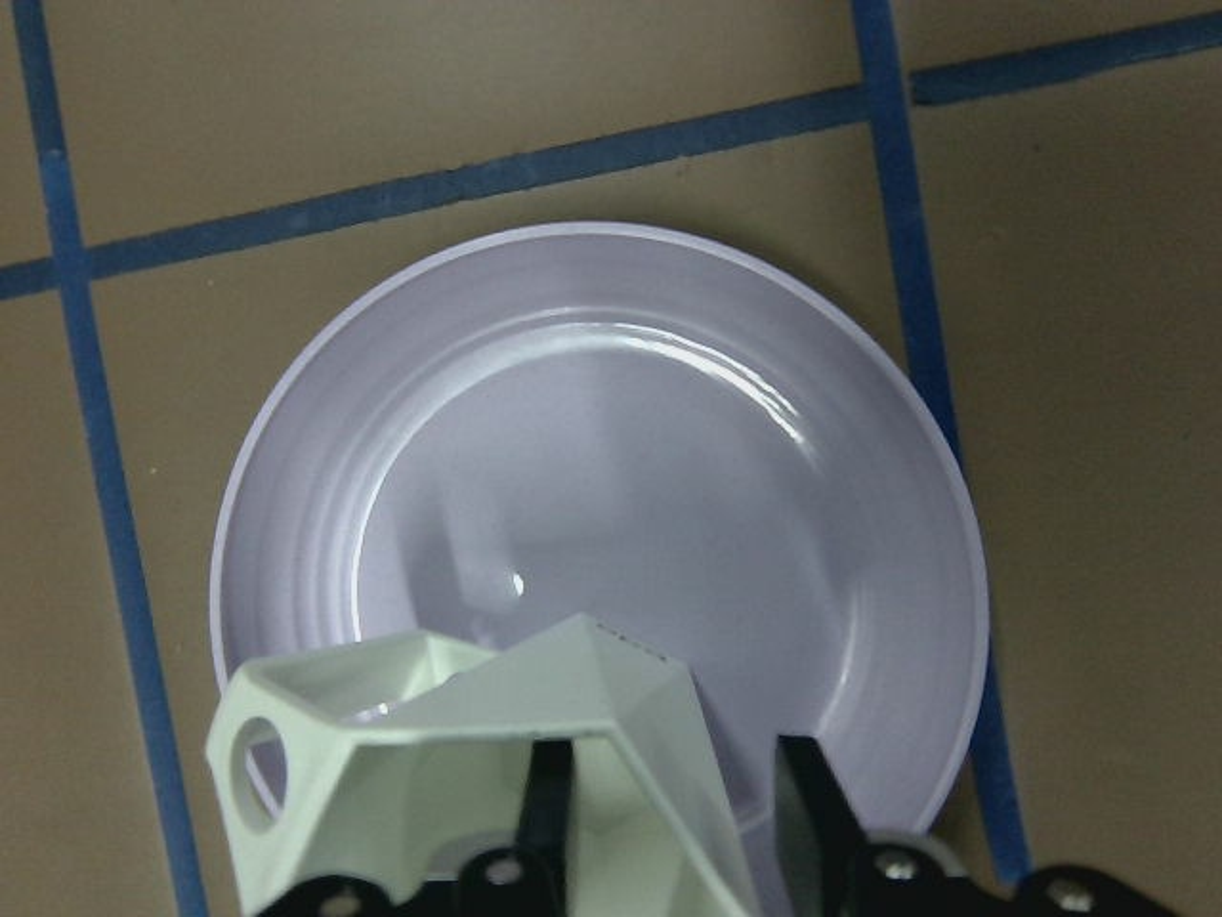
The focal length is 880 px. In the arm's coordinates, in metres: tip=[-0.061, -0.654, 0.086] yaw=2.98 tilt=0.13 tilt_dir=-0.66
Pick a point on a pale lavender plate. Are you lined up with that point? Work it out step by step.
Pale lavender plate: at (631, 459)
Where the gripper would land: (684, 778)
Gap right in the image ≈ -0.018 m
Gap up in the image ≈ 0.055 m
Image right, in the arm's axes = (cos(yaw), sin(yaw)) = (cos(2.98), sin(2.98)) = (-0.987, 0.161)
Image up, in the arm's axes = (-sin(yaw), cos(yaw)) = (-0.161, -0.987)
Move = gap right * image right + gap up * image up = -0.018 * (-0.987, 0.161) + 0.055 * (-0.161, -0.987) = (0.009, -0.057) m
New position = tip + move = (-0.061, -0.654) + (0.009, -0.057) = (-0.052, -0.711) m
Length of the move = sqrt(0.009^2 + (-0.057)^2) = 0.058 m
Lined up (within 0.02 m)? 0.058 >= 0.02, so no
